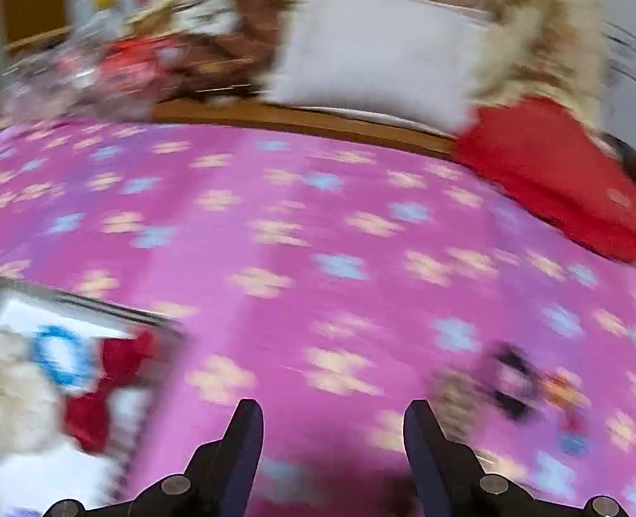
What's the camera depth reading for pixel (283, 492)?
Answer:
About 0.227 metres.
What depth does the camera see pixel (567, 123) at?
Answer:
About 0.586 metres.
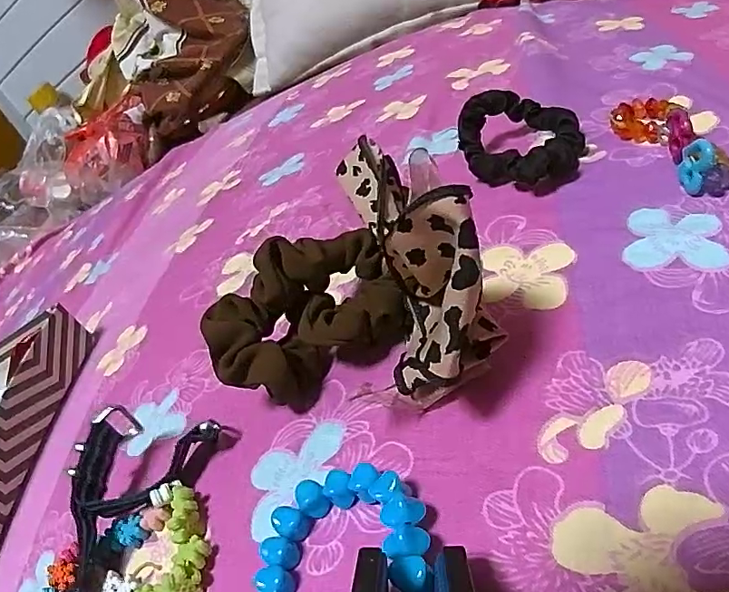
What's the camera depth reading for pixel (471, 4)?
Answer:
About 0.676 metres.
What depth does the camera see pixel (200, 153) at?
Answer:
About 0.585 metres.
